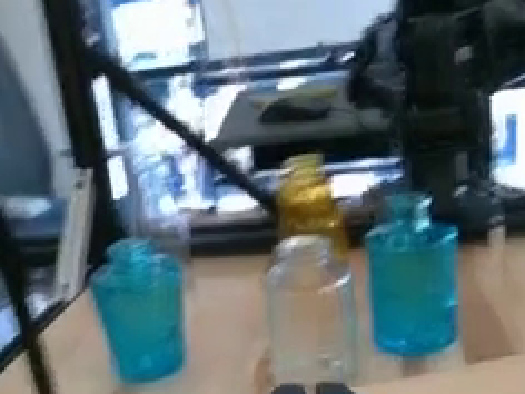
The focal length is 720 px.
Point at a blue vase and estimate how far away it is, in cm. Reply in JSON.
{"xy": [412, 248], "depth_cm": 49.9}
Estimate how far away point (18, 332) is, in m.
0.364
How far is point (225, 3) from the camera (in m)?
3.137
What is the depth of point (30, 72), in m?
2.737
